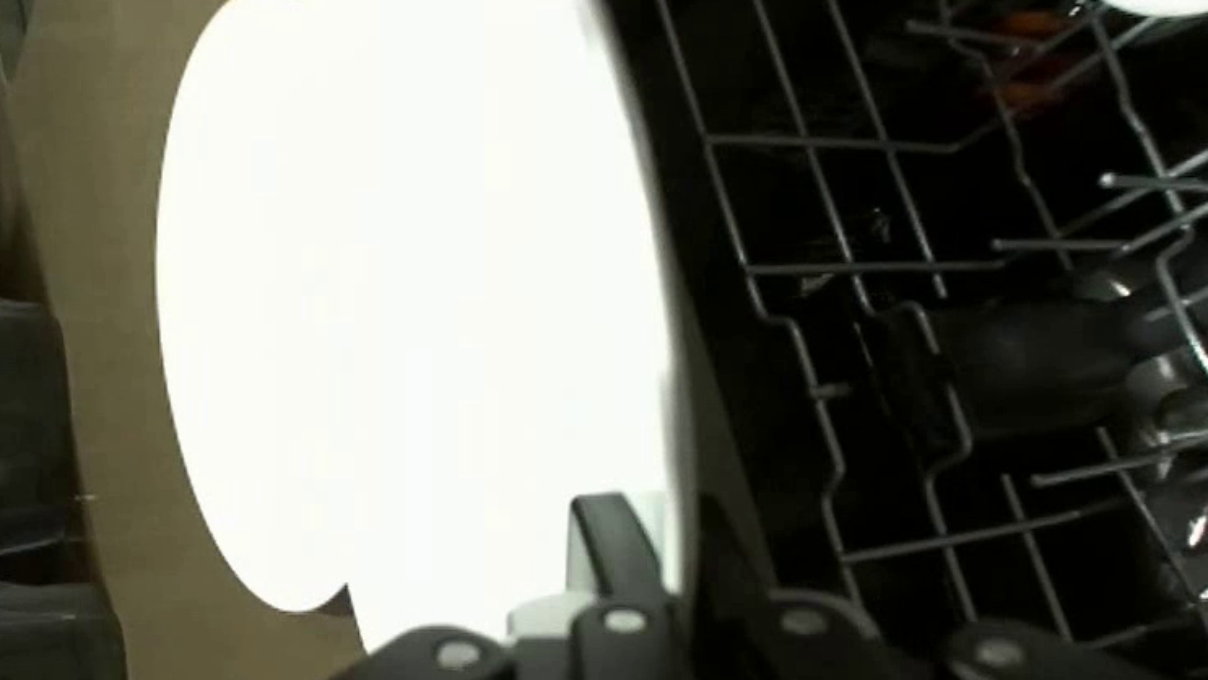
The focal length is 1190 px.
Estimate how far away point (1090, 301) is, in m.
0.466
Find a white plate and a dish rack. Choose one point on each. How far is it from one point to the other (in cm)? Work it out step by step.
White plate: pixel (247, 321), depth ≈ 41.3 cm
Dish rack: pixel (1072, 235), depth ≈ 50.0 cm
Offset across the image ≈ 33.5 cm
Depth offset = 50.0 − 41.3 = 8.7 cm
Straight-line distance = √(offset across the image² + depth offset²) = √(33.5² + 8.7²) = 34.6 cm
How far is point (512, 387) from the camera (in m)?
0.214
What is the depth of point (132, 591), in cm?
63.5
